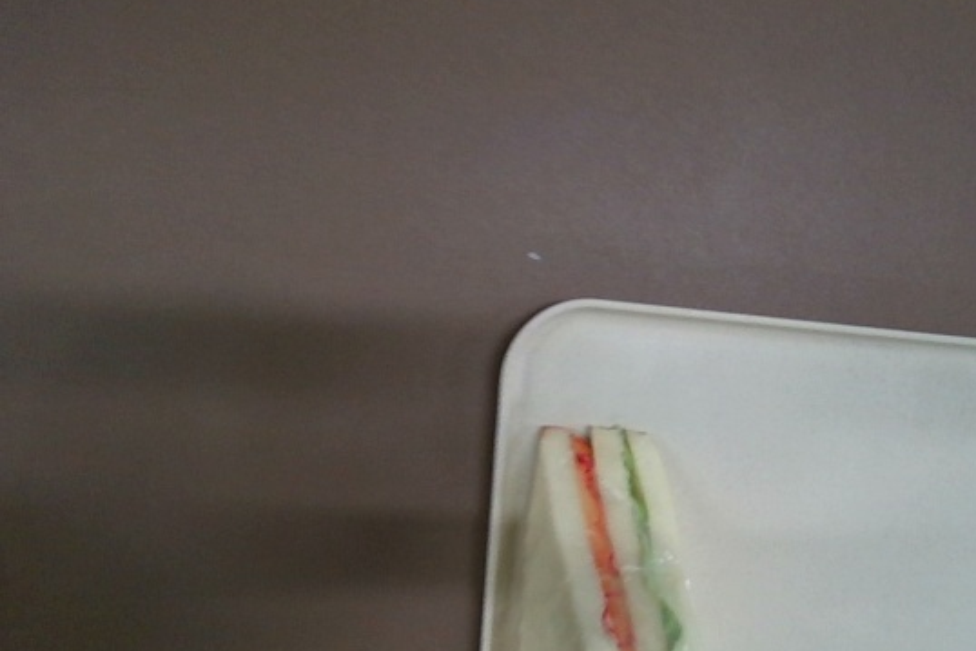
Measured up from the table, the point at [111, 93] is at 0mm.
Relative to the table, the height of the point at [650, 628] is 63mm.
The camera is 286mm above the table.
